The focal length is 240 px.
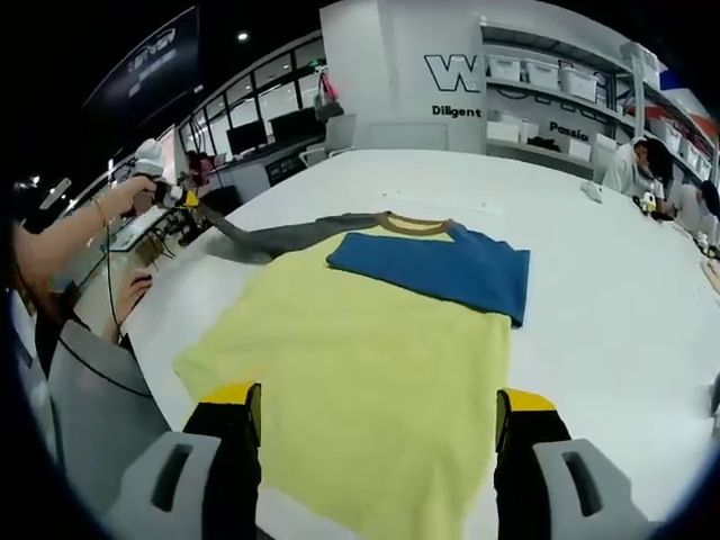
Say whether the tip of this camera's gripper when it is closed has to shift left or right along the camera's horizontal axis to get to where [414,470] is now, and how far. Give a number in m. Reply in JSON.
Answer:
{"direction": "right", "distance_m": 0.020}

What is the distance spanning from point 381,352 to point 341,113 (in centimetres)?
271.2

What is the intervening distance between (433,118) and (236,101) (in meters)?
3.832

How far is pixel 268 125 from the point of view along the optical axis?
3103mm

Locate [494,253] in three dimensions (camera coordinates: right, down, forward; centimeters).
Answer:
(17.2, -4.0, 30.3)

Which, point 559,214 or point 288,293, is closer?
point 288,293

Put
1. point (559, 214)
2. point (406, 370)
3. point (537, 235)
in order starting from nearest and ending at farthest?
point (406, 370) → point (537, 235) → point (559, 214)

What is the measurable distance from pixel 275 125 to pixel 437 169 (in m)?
3.516

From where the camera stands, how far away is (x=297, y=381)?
0.674 ft

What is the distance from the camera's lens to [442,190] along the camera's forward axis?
0.516m

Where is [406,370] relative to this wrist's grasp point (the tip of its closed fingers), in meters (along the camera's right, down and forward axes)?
(0.020, 0.025, 0.075)

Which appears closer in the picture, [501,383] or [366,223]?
[501,383]

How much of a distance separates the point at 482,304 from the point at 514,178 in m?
0.575

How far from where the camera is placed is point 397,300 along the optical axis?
0.269 m

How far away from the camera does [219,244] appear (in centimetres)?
47.3

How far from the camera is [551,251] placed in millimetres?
304

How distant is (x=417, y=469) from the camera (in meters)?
0.135

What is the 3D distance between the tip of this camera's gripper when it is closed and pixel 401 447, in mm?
78

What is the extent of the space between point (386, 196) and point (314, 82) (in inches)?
138.51

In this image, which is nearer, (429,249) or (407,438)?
(407,438)

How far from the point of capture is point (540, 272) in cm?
27.4

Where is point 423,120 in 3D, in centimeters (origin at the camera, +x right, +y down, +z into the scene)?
(55.1, -173.3, 209.2)

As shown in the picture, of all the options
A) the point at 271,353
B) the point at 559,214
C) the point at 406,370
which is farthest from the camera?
the point at 559,214

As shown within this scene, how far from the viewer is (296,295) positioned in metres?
0.297

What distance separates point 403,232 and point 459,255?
0.349 feet

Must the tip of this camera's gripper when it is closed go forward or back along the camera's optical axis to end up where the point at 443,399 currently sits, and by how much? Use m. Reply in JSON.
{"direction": "forward", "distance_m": 0.049}

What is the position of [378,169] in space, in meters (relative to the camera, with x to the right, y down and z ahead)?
(0.020, -0.370, 0.720)
